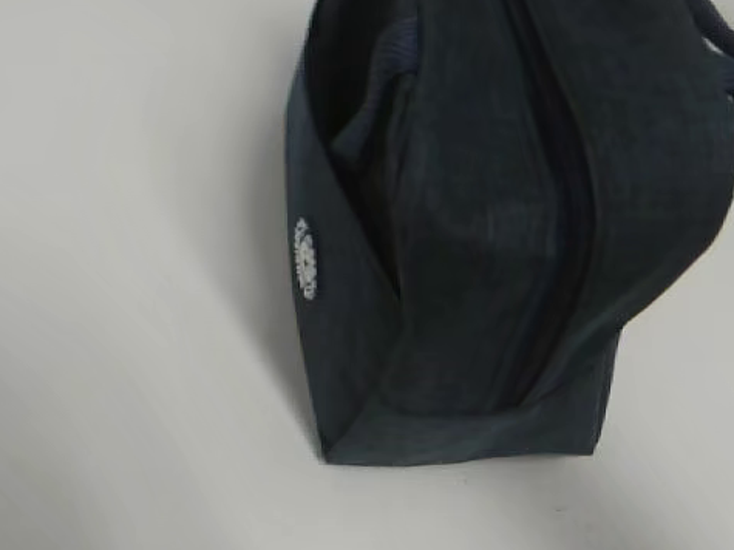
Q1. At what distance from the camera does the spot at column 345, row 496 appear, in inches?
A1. around 13.7 in

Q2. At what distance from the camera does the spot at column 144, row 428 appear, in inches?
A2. around 14.0 in

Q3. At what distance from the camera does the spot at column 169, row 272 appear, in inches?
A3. around 15.1 in

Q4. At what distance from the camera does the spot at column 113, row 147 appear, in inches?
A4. around 15.9 in

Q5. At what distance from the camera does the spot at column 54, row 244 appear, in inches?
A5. around 15.2 in

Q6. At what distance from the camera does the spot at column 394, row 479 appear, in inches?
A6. around 13.8 in

